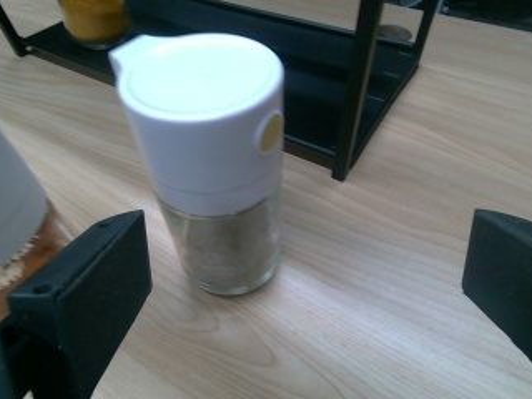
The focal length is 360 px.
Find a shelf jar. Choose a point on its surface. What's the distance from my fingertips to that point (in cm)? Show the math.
Where the fingertips would meet: at (299, 220), depth ≈ 11.2 cm
Shelf jar: at (97, 19), depth ≈ 35.5 cm
Forward = object depth − fingertip depth = 35.5 − 11.2 = 24.3 cm
Right of the fingertips ≈ -18.0 cm
Down from the fingertips ≈ -18.5 cm
Distance = √(forward² + right² + down²) = √(24.3² + (-18.0)² + (-18.5)²) = 35.5 cm
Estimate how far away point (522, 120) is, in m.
0.317
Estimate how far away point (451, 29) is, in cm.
43.8
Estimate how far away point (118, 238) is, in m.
0.076
